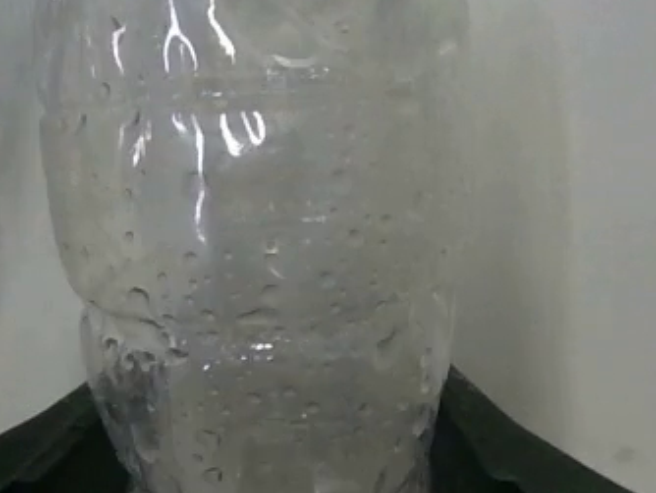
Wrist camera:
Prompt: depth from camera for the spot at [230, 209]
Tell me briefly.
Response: Approximately 10.2cm.

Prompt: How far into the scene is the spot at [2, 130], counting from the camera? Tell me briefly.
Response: Depth: 14.8cm.

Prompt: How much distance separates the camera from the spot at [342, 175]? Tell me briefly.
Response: It's about 10.5cm away.

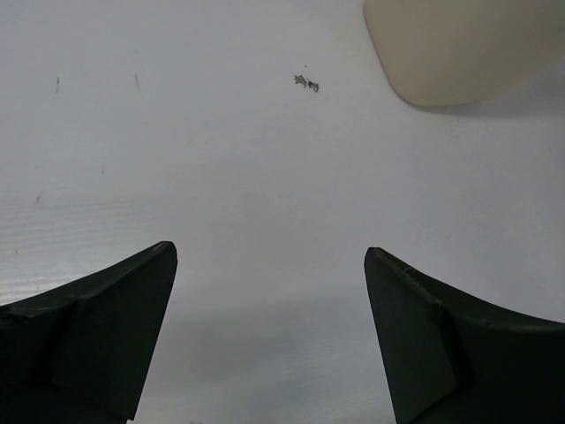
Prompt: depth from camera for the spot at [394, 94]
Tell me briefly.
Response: Approximately 41.4cm.

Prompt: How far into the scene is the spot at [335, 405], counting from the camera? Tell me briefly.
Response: Depth: 29.2cm.

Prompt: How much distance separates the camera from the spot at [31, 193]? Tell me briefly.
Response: It's about 26.3cm away.

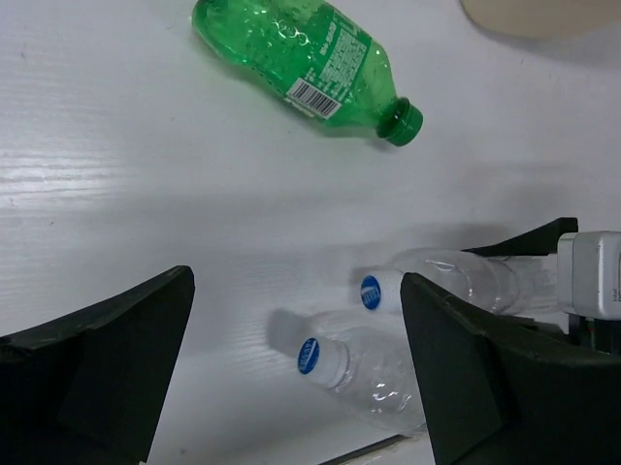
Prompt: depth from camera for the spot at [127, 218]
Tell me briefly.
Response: Approximately 22.5cm.

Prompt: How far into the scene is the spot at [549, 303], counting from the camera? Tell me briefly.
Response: Depth: 30.4cm.

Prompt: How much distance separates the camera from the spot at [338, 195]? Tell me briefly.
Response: It's about 28.9cm away.

